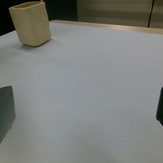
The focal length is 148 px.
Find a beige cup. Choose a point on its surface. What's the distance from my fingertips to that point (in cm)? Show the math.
Where the fingertips would meet: at (83, 89), depth ≈ 11.2 cm
Beige cup: at (31, 22), depth ≈ 39.4 cm
Forward = object depth − fingertip depth = 39.4 − 11.2 = 28.2 cm
Right of the fingertips ≈ -11.8 cm
Down from the fingertips ≈ -16.3 cm
Straight-line distance = √(forward² + right² + down²) = √(28.2² + (-11.8)² + (-16.3)²) = 34.6 cm
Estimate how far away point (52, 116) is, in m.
0.217
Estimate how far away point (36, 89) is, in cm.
27.3
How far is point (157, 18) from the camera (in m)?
1.285
